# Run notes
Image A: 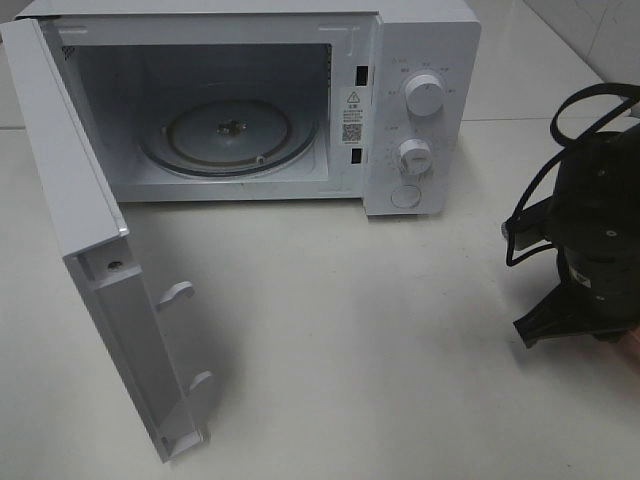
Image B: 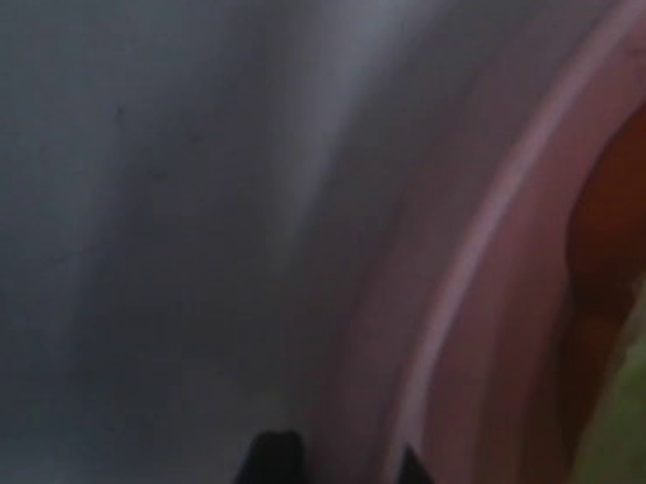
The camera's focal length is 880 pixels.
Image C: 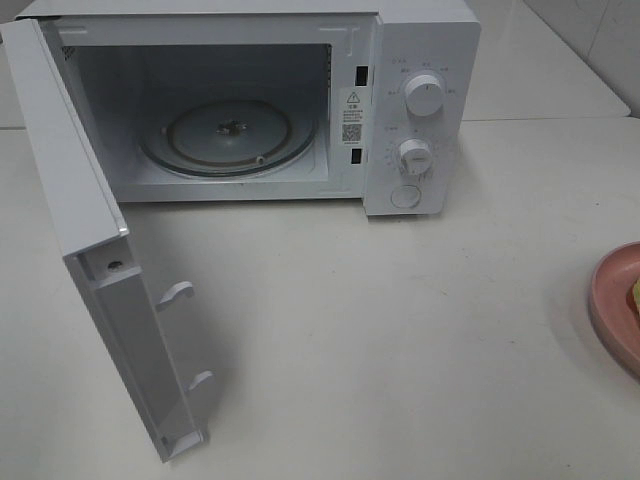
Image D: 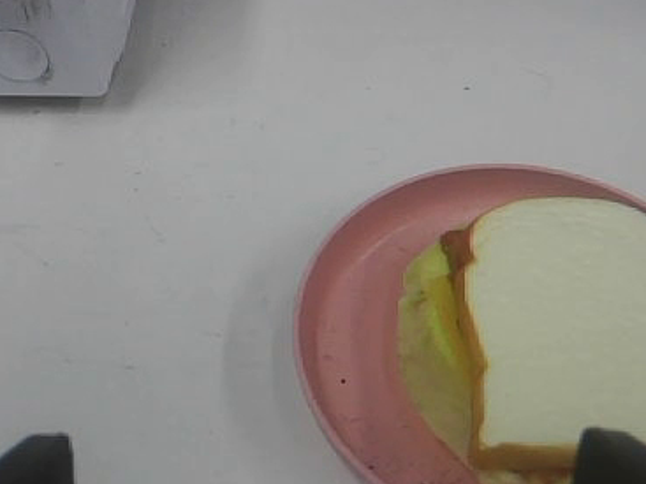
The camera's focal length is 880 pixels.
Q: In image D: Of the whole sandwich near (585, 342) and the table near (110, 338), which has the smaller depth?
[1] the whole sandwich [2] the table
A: 1
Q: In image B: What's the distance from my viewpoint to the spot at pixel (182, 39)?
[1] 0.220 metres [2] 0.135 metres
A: 2
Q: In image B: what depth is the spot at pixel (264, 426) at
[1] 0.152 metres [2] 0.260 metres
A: 1
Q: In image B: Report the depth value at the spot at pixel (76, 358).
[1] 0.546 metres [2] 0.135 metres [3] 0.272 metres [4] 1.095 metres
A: 2
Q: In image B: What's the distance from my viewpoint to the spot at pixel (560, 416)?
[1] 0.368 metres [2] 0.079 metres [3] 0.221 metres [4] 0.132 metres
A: 4
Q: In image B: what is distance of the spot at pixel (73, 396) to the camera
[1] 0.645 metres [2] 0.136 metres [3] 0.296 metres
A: 2
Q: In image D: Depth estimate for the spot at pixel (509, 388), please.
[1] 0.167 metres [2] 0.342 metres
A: 2
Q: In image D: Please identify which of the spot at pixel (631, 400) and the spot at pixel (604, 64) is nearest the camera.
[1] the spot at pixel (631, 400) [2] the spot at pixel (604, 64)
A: 1
